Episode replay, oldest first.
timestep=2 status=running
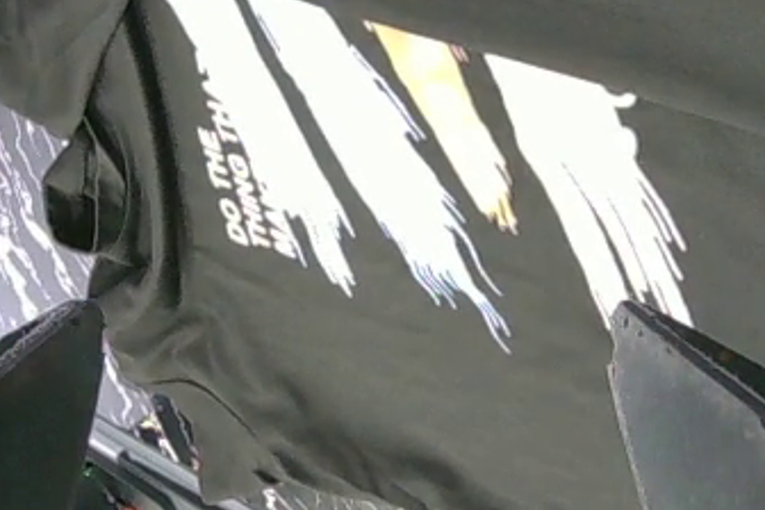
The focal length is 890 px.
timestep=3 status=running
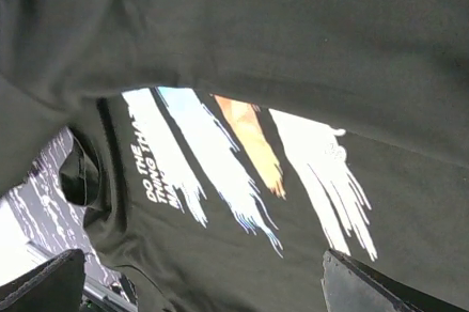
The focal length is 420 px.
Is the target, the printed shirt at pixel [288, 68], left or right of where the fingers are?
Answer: right
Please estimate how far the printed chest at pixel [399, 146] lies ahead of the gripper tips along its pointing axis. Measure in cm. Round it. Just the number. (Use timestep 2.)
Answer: 15
